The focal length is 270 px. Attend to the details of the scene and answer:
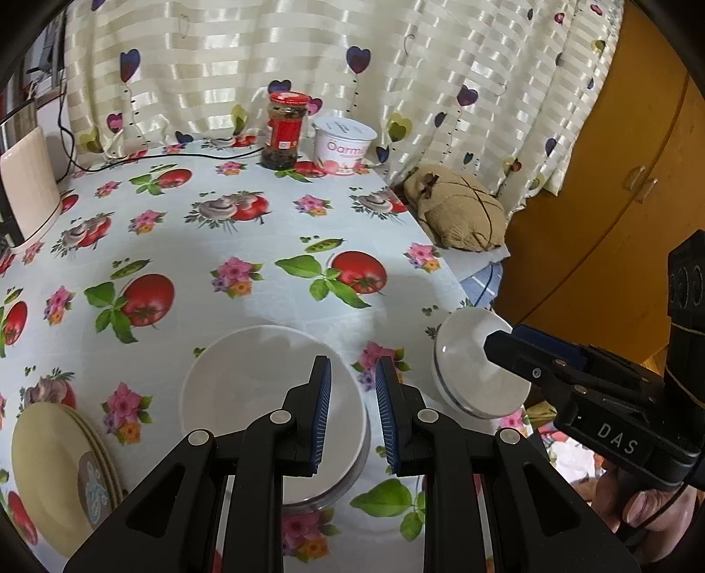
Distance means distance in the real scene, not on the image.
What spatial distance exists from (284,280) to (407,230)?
0.684 feet

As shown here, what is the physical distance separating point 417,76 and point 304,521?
750mm

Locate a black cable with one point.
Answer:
(176, 154)

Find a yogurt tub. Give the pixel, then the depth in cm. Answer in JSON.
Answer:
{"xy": [344, 146], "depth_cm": 40.3}

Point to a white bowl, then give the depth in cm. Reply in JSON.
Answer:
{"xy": [265, 397], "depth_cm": 15.9}

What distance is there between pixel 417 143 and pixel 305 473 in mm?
687

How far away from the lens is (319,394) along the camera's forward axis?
0.09 meters

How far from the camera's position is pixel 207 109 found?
1.244 feet

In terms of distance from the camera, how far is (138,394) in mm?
170

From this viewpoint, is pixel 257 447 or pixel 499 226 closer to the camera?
pixel 257 447

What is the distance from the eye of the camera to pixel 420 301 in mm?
316

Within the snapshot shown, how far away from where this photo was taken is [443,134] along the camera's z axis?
621 millimetres

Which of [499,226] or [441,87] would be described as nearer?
[441,87]

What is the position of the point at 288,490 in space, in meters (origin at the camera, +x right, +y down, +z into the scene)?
(-0.033, 0.104, 0.115)

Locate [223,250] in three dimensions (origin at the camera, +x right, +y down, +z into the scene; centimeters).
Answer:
(-14.7, -5.3, 28.7)

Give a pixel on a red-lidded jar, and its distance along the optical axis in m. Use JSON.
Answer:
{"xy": [284, 130], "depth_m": 0.362}

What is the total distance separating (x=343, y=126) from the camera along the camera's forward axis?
42.0cm

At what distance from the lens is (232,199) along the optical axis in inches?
13.69

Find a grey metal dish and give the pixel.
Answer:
[339,489]

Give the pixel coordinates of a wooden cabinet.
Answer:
(617, 176)

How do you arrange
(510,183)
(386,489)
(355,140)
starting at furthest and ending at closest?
(510,183) → (355,140) → (386,489)

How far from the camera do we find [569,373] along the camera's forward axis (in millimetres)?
85

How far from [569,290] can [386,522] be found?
2.948 ft
